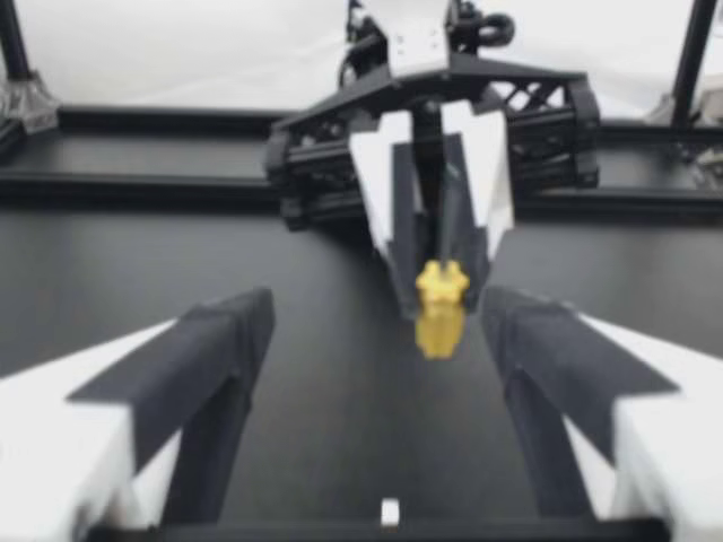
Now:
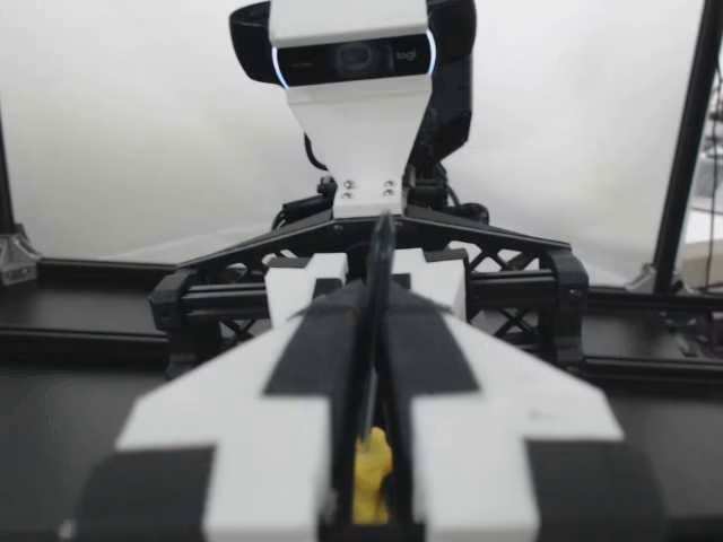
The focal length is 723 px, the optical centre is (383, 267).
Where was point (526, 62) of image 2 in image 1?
out of view
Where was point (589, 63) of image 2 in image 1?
out of view
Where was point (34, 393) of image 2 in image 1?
[72, 234]
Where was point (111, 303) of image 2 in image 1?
[134, 147]
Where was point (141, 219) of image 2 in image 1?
[155, 63]
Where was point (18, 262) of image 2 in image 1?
[38, 110]
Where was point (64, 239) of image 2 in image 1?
[81, 86]
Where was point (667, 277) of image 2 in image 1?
[685, 107]
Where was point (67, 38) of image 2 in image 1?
out of view
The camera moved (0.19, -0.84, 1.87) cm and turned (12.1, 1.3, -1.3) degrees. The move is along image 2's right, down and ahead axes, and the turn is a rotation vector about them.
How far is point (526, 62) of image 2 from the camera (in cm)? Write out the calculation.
Match in image 1: out of view, so can't triangulate
Estimated depth ~ 78.4 cm
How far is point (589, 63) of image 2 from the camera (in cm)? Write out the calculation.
Match in image 1: out of view, so can't triangulate
Estimated depth ~ 76.3 cm
